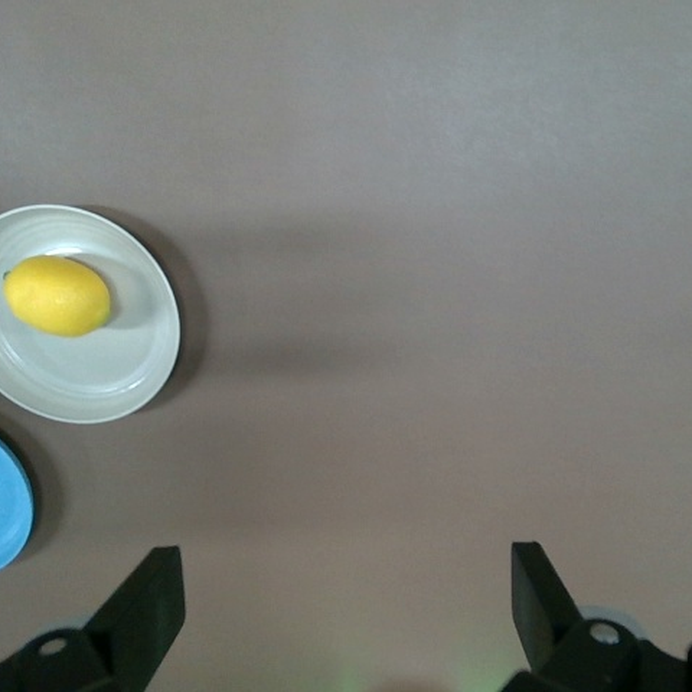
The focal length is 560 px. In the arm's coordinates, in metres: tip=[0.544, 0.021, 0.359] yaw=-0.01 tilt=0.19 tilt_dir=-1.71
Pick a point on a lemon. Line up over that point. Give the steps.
Lemon: at (54, 294)
Going straight down, the gripper lands at: (378, 297)
Gap right in the image ~ -0.253 m
Gap up in the image ~ 0.018 m
Image right, in the arm's axes = (cos(yaw), sin(yaw)) = (cos(-0.01), sin(-0.01)) = (1.000, -0.010)
Image up, in the arm's axes = (-sin(yaw), cos(yaw)) = (0.010, 1.000)
Move = gap right * image right + gap up * image up = -0.253 * (1.000, -0.010) + 0.018 * (0.010, 1.000) = (-0.253, 0.021) m
New position = tip + move = (0.544, 0.021) + (-0.253, 0.021) = (0.291, 0.042) m
Distance to move = sqrt((-0.253)**2 + 0.021**2) = 0.254 m
Already lined up (within 0.02 m)? 0.254 >= 0.02, so no
